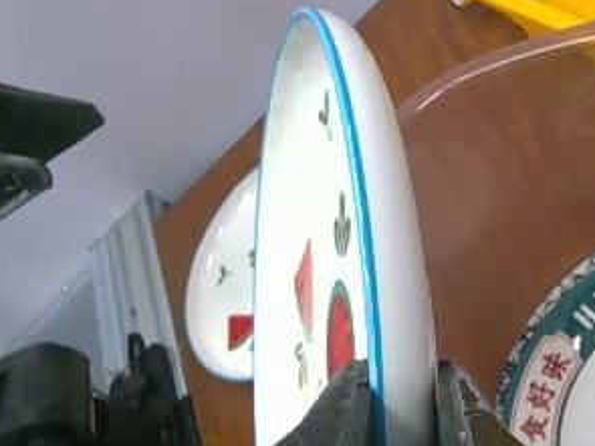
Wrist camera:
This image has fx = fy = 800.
Q: am i right that the surface at (x=83, y=440) is further from camera than the surface at (x=105, y=356)
A: No
Q: Give the depth of the surface at (x=470, y=168) relative to the camera. Give it in mm. No need to be exact.
A: Roughly 398 millimeters
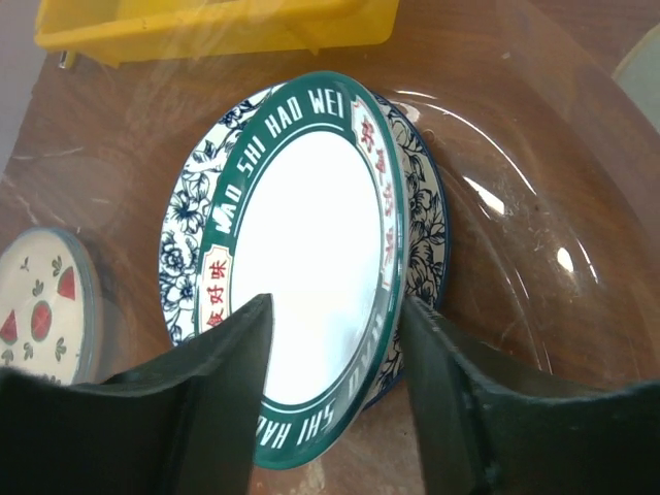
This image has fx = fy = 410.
Q: am i right that the surface at (x=641, y=389) is further from camera than the surface at (x=167, y=66)
A: No
Q: Give the depth of the surface at (x=492, y=102) relative to the camera. Give it in mm. No need to be exact.
A: Roughly 215 millimeters
